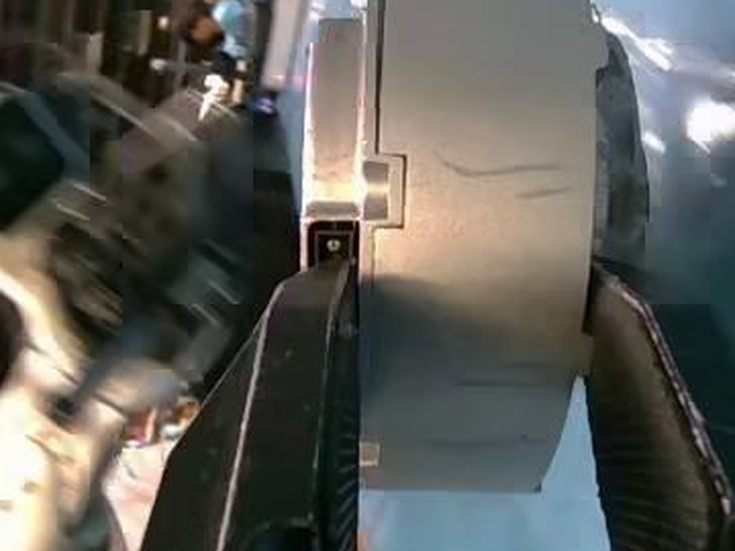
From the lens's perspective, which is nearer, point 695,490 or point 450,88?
point 695,490

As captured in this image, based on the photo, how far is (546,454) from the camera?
102 mm

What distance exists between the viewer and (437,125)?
0.287 ft

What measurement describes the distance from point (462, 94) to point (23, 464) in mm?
265

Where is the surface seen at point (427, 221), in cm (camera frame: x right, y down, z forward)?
(0.7, -0.6, 8.8)

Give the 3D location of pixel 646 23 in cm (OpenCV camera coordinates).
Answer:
(6.2, -5.6, 17.3)

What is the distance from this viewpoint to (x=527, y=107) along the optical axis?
0.09m

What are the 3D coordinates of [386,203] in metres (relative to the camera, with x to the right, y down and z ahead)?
(0.002, -0.008, 0.087)

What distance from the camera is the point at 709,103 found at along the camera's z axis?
0.15m

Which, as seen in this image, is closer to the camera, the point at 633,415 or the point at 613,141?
the point at 633,415

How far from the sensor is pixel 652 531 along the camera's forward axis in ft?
0.24

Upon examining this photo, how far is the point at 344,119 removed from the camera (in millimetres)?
104

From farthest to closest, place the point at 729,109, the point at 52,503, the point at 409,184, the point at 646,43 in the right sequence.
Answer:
the point at 52,503
the point at 646,43
the point at 729,109
the point at 409,184

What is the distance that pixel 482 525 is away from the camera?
0.21 m

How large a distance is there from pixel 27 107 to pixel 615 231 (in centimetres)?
20.5

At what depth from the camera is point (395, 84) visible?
0.09 metres

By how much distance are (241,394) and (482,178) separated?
0.115ft

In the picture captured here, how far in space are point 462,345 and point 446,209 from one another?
16 mm

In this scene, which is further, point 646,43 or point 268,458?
point 646,43

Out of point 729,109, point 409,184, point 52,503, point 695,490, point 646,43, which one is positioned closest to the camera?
point 695,490

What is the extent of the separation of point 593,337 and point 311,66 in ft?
0.17

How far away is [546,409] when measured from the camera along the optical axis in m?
0.10

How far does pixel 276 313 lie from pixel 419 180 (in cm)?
2.1
